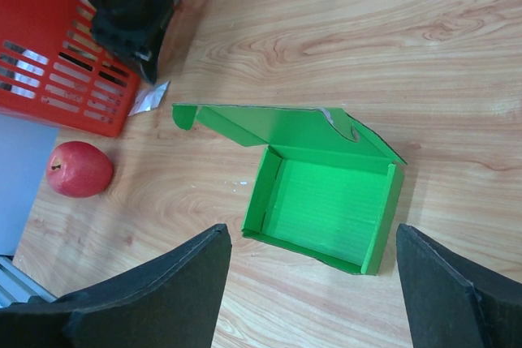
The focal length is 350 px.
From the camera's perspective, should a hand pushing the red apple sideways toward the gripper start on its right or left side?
Left
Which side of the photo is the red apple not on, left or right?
Right
